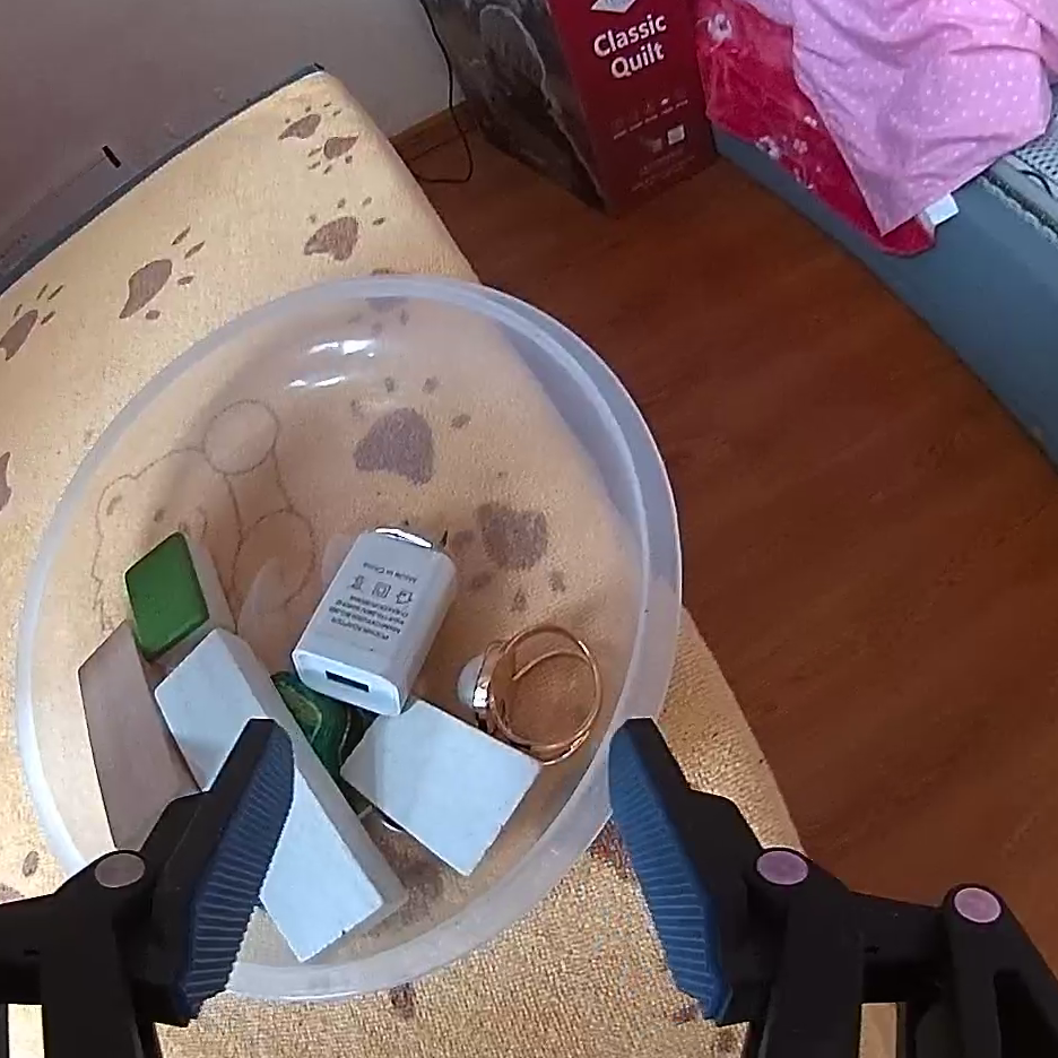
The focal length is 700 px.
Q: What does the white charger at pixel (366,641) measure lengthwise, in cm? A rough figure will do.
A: Approximately 5cm.
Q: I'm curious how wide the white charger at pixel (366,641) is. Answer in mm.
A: About 31mm across.
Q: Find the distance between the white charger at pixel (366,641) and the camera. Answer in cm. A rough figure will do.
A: Looks like 17cm.
